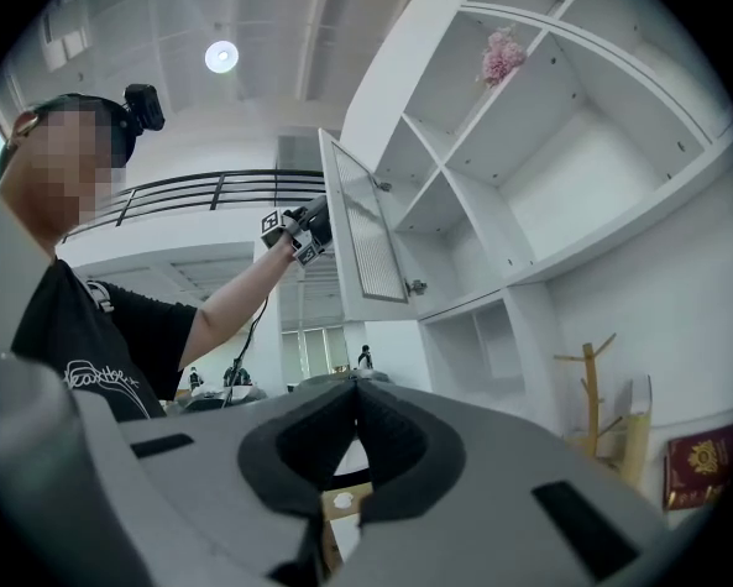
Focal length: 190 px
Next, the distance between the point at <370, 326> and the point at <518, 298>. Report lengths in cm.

136.6 centimeters.

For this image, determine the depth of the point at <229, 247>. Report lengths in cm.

159.4 centimeters.

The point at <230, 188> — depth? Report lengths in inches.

76.7 inches.

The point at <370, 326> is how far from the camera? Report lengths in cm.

161.3 centimeters.

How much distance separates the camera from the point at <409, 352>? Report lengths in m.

1.046 meters.

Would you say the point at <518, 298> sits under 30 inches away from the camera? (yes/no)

Yes.

